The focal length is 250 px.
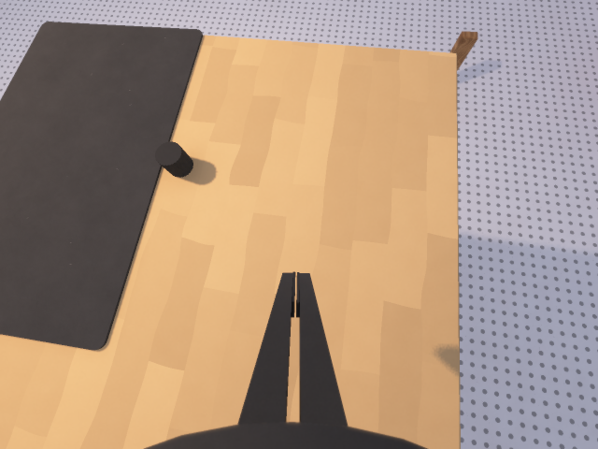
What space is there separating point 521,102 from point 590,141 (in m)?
0.371

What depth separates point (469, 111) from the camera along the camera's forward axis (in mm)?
1329

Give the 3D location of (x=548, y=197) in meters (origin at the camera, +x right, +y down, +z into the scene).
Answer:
(1.188, -0.127, 1.180)

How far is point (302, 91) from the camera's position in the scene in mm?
304

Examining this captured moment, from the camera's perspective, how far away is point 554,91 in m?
1.337

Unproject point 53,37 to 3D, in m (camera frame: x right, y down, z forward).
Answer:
(-0.343, -0.261, 0.347)

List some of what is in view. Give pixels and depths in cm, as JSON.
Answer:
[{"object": "cap", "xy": [174, 159], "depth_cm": 25.6}]

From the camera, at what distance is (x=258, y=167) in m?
0.278

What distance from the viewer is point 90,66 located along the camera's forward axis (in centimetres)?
32.9

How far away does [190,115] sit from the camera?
30.3cm

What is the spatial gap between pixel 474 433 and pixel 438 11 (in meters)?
2.197

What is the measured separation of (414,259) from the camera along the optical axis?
0.795 feet

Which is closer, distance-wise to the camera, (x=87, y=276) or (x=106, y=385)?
(x=106, y=385)

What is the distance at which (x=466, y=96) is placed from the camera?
1.355m

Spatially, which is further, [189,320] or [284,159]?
[284,159]

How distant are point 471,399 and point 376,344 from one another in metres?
1.129

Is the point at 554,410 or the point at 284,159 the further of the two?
the point at 554,410

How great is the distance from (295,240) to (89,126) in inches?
11.44
